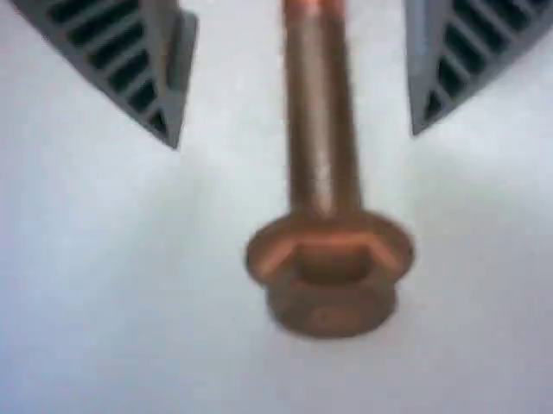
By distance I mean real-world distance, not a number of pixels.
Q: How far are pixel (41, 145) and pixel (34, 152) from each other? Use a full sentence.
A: As the crow flies, pixel (41, 145) to pixel (34, 152) is 4 mm.
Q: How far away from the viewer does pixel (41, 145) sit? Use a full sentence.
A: Along the camera's viewing axis, pixel (41, 145) is 120 mm out.
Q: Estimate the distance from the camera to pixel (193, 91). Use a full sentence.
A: Looking through the camera, pixel (193, 91) is about 112 mm away.
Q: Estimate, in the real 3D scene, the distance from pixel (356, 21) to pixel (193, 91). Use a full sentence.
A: Pixel (193, 91) lies at a distance from pixel (356, 21) of about 47 mm.
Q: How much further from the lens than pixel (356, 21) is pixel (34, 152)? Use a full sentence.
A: Behind pixel (356, 21), at a greater camera distance, sits pixel (34, 152), by 21 mm.
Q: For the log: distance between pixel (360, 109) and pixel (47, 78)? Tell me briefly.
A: Straight-line distance, pixel (360, 109) to pixel (47, 78): 88 mm.
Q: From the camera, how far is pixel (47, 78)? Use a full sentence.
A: The z-distance from the camera to pixel (47, 78) is 111 mm.
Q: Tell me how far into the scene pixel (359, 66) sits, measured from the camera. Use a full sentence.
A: The estimated depth of pixel (359, 66) from the camera is 106 mm.
